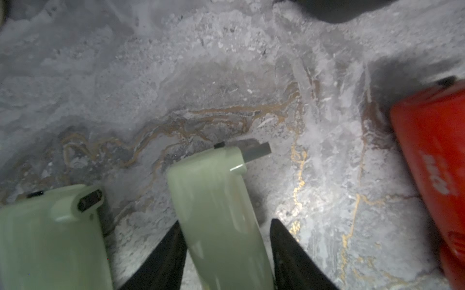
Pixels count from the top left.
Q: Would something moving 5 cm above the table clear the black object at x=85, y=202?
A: Yep.
